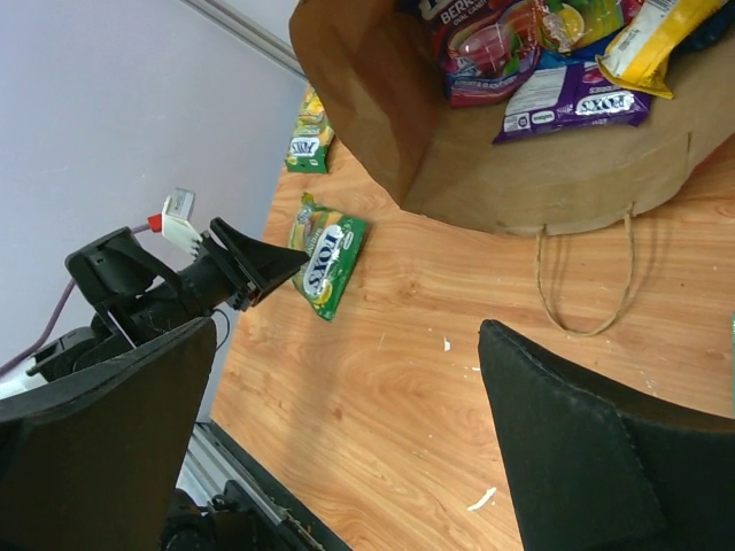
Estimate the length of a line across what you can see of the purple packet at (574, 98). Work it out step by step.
Real span ≈ 11.6 cm
Edges: (507, 107), (635, 91)
Apparent span = √((635 − 507)² + (107 − 91)²) = 129 px
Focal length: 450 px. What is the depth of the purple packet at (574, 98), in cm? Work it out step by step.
Distance from the camera = focal length × real span ÷ apparent span = 450 × 11.6 ÷ 129 = 40.5 cm
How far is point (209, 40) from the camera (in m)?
0.792
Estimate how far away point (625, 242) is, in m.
0.335
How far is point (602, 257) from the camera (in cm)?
34.4
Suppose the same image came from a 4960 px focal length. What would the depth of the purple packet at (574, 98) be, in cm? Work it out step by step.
Distance from the camera = focal length × real span ÷ apparent span = 4960 × 11.6 ÷ 129 = 446.0 cm
